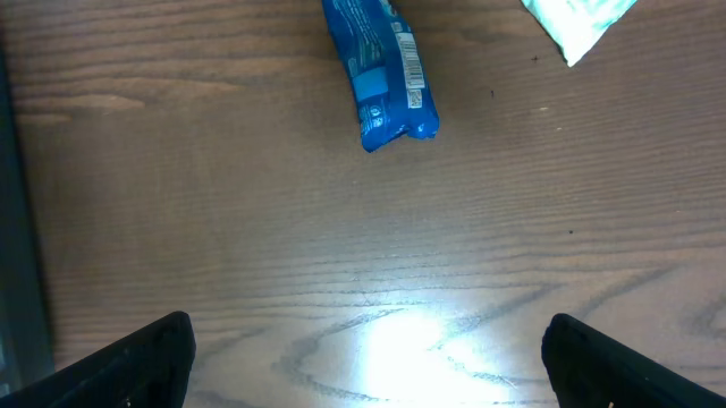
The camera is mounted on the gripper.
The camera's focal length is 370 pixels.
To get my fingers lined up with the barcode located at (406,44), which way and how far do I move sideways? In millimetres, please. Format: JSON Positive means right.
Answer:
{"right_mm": 26}
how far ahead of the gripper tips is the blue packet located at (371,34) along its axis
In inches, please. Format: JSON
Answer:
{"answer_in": 7.3}
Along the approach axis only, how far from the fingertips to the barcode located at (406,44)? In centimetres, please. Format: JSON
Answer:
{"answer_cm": 18.3}
